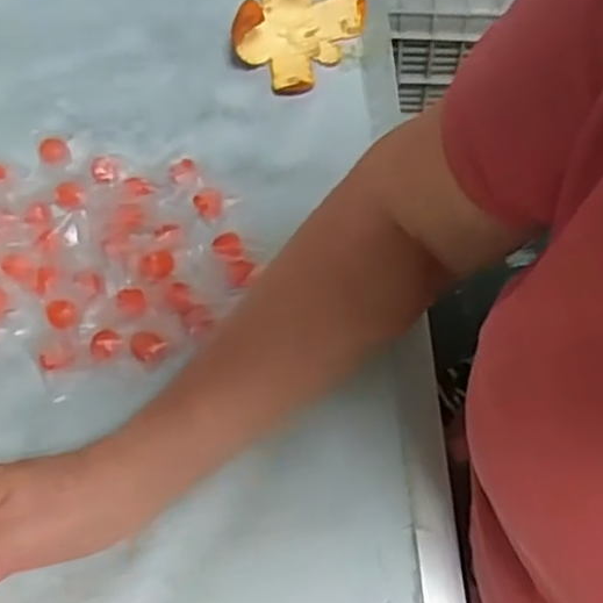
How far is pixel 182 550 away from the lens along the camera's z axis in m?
0.45

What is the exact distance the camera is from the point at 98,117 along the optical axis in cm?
59.0

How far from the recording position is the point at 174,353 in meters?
0.49

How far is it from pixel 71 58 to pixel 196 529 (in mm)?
407

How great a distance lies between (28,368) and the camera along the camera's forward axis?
0.51m

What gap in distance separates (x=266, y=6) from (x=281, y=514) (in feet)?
1.30

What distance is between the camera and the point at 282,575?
0.44m

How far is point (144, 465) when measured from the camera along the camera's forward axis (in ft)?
1.34

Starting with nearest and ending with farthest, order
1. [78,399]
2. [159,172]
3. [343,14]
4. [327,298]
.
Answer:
[327,298]
[78,399]
[159,172]
[343,14]

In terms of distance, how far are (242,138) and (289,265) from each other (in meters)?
0.20

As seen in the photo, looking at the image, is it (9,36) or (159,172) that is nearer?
(159,172)

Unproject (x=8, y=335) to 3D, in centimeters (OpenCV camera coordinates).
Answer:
(-20.3, 2.2, 51.5)

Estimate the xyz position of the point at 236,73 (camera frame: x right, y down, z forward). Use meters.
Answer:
(-0.055, -0.194, 0.603)

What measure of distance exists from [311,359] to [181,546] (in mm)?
140

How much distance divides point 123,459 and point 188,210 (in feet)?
0.69

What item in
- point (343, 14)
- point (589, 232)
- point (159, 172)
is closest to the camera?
point (589, 232)

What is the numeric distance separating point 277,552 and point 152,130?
333 mm

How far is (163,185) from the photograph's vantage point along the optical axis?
549mm

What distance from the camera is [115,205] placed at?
0.53 metres

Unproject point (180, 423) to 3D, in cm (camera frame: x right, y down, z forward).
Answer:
(-6.7, 6.7, 41.4)

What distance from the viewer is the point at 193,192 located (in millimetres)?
543

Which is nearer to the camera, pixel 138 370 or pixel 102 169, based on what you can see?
pixel 138 370

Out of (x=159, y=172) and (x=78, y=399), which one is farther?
(x=159, y=172)
